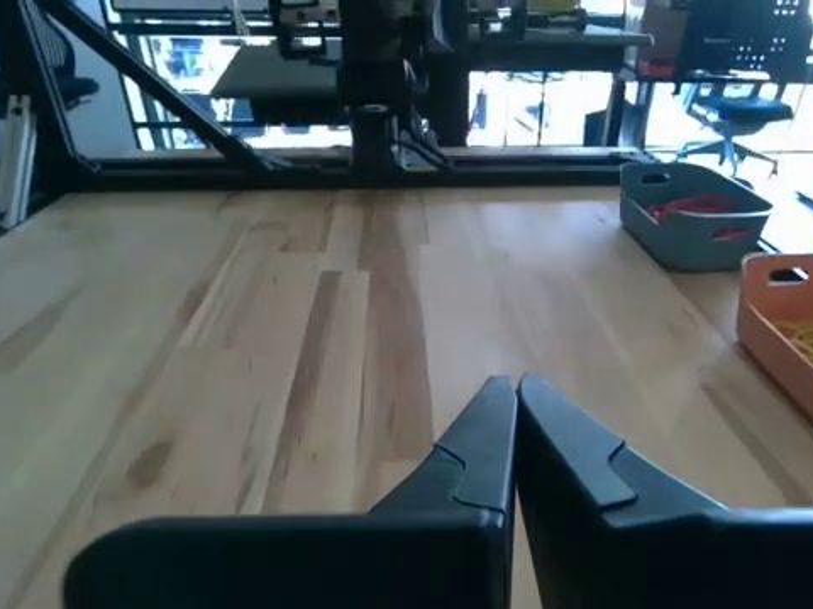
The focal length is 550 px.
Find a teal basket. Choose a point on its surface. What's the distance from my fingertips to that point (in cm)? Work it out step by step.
Where the fingertips would meet: pixel (521, 399), depth ≈ 10.9 cm
Teal basket: pixel (696, 242), depth ≈ 48.1 cm
Forward = object depth − fingertip depth = 48.1 − 10.9 = 37.2 cm
Right of the fingertips ≈ 19.0 cm
Down from the fingertips ≈ -7.4 cm
Straight-line distance = √(forward² + right² + down²) = √(37.2² + 19.0² + (-7.4)²) = 42.4 cm
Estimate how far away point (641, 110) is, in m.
3.173
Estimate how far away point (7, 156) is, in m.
0.557
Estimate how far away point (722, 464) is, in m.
0.303
